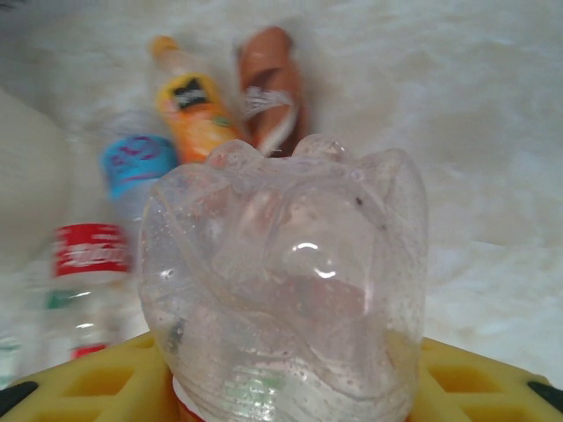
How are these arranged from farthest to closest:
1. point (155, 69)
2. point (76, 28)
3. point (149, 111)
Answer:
point (76, 28)
point (149, 111)
point (155, 69)

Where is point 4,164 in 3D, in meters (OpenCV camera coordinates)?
(-0.272, -0.049, 0.336)

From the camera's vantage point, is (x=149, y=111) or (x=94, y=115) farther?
(x=94, y=115)

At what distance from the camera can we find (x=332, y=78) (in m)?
0.330

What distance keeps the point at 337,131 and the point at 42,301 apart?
326 millimetres

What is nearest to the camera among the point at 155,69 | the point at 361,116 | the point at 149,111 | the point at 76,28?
the point at 361,116

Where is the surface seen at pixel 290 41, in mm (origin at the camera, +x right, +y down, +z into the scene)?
(8, -152, 302)

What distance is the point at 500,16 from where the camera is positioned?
0.955ft

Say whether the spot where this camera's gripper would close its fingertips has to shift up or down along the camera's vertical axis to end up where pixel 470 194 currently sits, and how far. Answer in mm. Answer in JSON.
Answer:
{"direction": "up", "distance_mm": 51}

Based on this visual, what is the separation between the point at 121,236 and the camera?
0.343 metres

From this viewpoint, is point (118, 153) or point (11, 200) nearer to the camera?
point (118, 153)

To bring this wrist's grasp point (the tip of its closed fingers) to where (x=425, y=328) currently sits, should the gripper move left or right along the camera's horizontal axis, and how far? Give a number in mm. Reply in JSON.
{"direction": "right", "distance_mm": 107}

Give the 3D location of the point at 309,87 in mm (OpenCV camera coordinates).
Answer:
(27, -124, 335)

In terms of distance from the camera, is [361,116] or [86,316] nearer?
[361,116]

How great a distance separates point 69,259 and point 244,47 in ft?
0.790

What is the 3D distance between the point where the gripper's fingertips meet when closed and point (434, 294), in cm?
20.4

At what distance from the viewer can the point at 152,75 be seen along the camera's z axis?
1.115 ft

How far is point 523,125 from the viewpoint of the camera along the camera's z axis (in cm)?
26.6

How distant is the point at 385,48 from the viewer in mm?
319

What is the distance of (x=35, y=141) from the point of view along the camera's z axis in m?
0.374

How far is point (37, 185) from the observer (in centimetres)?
36.7

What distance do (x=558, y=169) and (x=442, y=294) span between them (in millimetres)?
125

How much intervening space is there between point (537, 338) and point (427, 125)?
178 mm

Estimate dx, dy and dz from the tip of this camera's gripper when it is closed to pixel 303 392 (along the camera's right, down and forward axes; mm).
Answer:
(3, -5, -35)

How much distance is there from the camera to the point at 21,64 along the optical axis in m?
0.499

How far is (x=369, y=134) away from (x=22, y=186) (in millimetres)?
349

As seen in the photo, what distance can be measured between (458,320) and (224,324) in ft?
0.787
